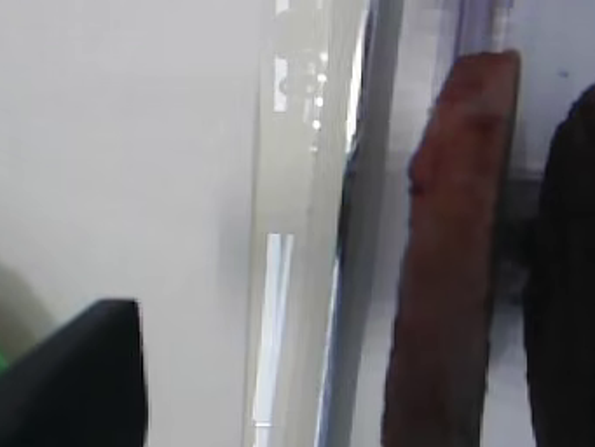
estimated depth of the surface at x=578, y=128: 0.172 m
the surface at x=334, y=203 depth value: 0.218 m
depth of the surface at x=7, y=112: 0.220 m
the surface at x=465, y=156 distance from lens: 0.130 m
